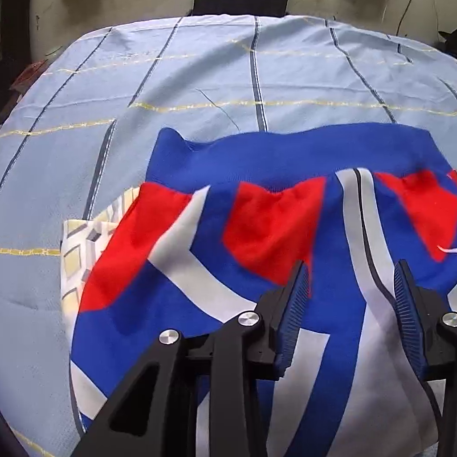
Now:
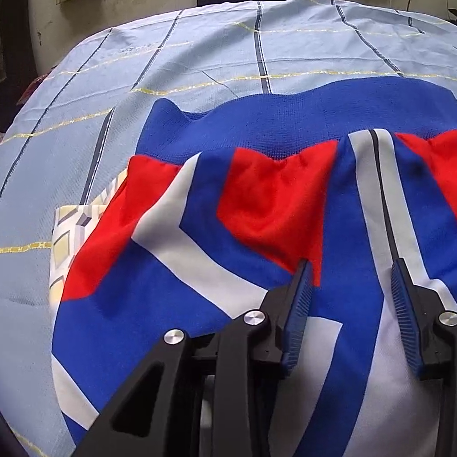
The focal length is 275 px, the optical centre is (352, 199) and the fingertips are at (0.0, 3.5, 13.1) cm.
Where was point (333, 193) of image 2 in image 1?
[322, 220]
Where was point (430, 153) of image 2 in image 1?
[403, 190]
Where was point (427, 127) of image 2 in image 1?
[403, 166]
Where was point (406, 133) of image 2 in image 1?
[384, 173]
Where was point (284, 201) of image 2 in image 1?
[280, 228]
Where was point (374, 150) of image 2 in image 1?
[357, 186]
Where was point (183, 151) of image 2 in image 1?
[191, 181]
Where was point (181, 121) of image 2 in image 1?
[185, 151]
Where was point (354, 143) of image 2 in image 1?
[340, 179]
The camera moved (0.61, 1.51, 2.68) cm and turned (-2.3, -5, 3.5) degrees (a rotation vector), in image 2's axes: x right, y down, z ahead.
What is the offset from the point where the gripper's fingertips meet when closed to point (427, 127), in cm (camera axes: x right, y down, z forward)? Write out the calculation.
Match in image 1: (403, 166)
Lens distortion: too large to triangulate
Estimated depth ≈ 16.5 cm
Right of the camera ≈ 4.7 cm
Down from the camera ≈ -4.6 cm
Offset = (right, down, depth) − fingertips = (4.7, -4.6, 16.5) − (0.0, 3.5, 13.1) = (4.7, -8.1, 3.4) cm
Would the fingertips close on that exact spot? no
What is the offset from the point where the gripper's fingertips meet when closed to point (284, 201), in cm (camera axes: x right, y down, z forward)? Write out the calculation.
Match in image 1: (280, 228)
Lens distortion: small
With the camera's turn undone = (280, 228) rotated by (2.3, 5, -3.5) degrees = (307, 220)
Disparity in x = 307 − 284 = 23 px
Pixels from centre = 307 − 352 = -45 px
Depth = (focal length × move right − pixels from centre × move ahead) / disparity = (275 × 0.61 − (-45) × 2.68) / 23 = (167.75 − (-120.6)) / 23 = 288.35 / 23 = 12.5 cm
Right of the camera = (x − centre x) × depth / focal length = (284 − 352) × 12.5 / 275 = -3.1 cm
Down from the camera = (y − centre y) × depth / focal length = (201 − 199) × 12.5 / 275 = 0.1 cm
Offset = (right, down, depth) − fingertips = (-3.1, 0.1, 12.5) − (0.0, 3.5, 13.1) = (-3.1, -3.4, -0.6) cm
Would the fingertips close on that exact spot? no
